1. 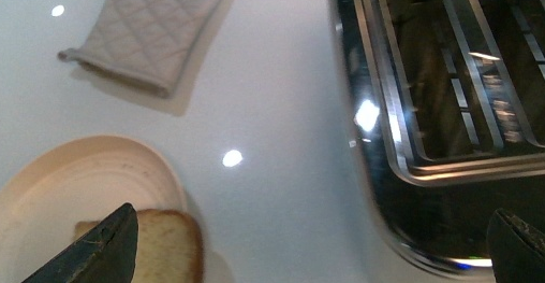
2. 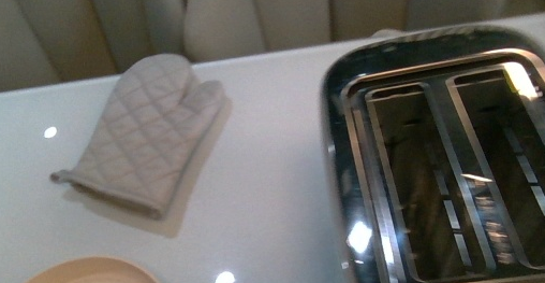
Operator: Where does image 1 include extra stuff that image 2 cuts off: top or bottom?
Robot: Bottom.
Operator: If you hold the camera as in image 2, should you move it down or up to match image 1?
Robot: Down.
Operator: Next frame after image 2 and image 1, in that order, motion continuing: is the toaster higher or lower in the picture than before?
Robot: Higher.
